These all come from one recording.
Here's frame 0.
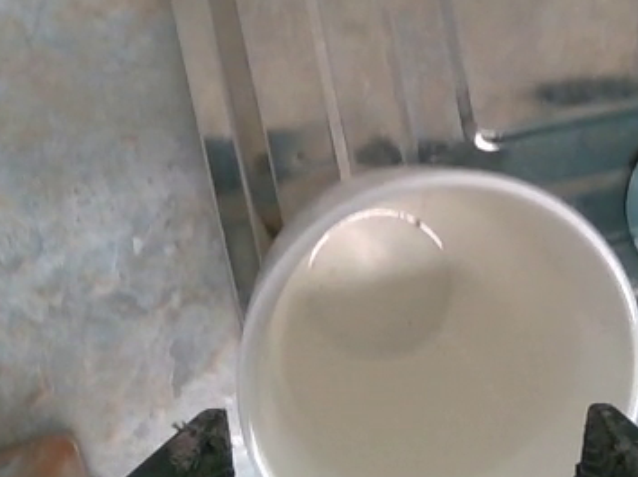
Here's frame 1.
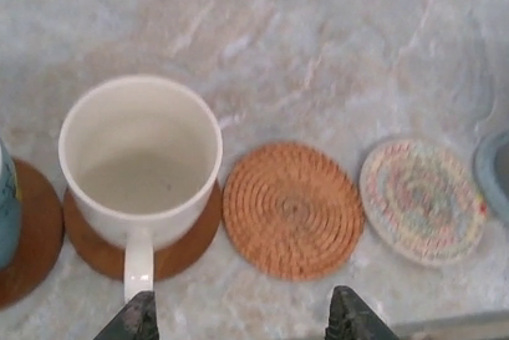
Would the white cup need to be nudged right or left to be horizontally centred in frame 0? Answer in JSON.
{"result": "left"}
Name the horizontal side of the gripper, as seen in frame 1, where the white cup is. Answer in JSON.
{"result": "left"}
